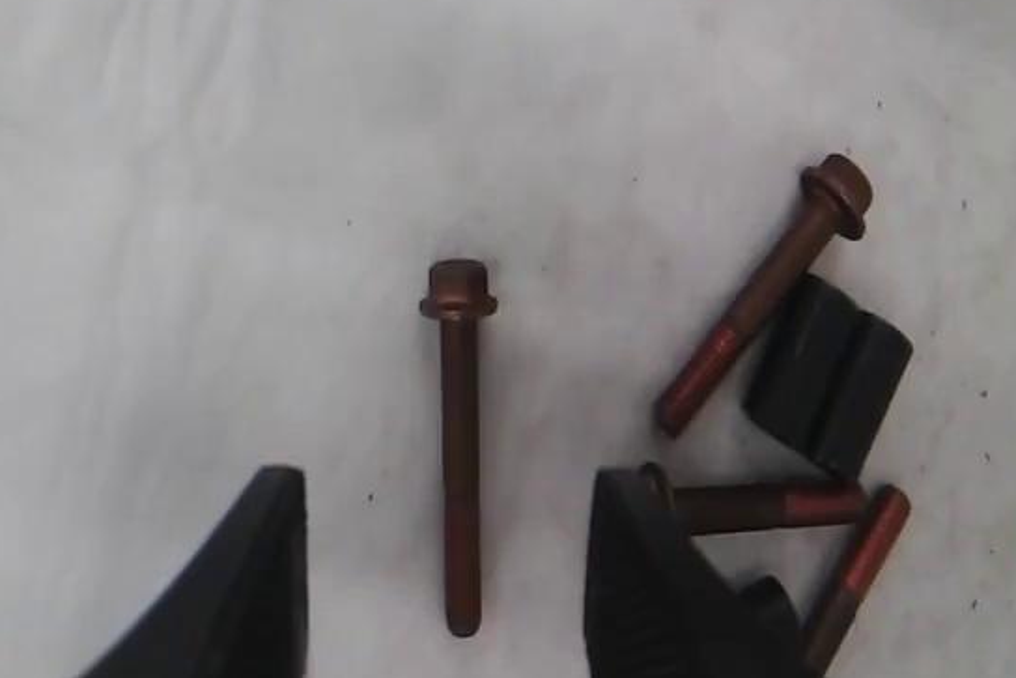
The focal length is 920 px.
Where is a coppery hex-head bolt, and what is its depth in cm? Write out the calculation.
Location: (837, 193)
Opposite edges: (711, 394), (856, 166)
Apparent span = sqrt((856 - 711)^2 + (394 - 166)^2) = 270 px
Physical span: about 6.3 cm
Distance = focal length * physical span / apparent span = 920 * 6.3 / 270 = 21.5 cm
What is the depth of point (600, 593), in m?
0.107
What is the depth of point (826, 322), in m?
0.212
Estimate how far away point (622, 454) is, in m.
0.223
